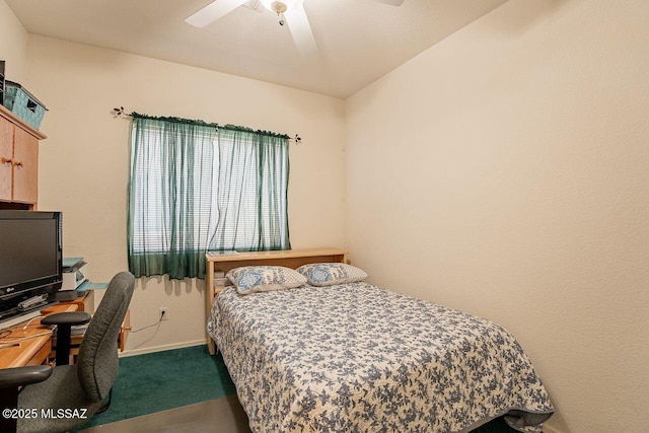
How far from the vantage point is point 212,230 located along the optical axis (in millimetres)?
3074

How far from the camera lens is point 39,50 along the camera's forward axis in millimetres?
2473

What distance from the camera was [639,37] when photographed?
152 centimetres

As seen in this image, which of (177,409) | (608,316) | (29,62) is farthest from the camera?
(29,62)

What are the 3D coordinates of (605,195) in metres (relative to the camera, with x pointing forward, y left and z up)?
(1.63, -1.49, 0.11)

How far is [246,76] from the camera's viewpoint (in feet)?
10.6

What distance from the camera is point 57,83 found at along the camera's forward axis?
2525 millimetres

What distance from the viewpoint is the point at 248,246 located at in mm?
3254

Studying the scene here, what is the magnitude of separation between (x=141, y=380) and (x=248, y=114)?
2589 millimetres

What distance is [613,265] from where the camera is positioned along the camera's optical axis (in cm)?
160

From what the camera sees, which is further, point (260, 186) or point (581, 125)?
point (260, 186)

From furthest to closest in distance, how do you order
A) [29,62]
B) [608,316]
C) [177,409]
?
1. [29,62]
2. [177,409]
3. [608,316]

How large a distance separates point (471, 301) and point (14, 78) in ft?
12.2

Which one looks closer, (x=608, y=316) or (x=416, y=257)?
(x=608, y=316)

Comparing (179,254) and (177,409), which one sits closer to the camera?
(177,409)

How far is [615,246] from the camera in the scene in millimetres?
1600

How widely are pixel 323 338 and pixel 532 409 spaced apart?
1.26 meters

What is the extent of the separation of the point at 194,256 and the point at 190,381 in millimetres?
1095

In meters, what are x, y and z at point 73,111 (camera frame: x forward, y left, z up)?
(2.58, 2.11, 0.89)

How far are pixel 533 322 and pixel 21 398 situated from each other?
2664 millimetres

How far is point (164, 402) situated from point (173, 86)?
2.66 metres

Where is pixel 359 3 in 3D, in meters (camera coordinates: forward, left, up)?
(2.09, -0.24, 1.45)

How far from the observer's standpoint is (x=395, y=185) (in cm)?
303
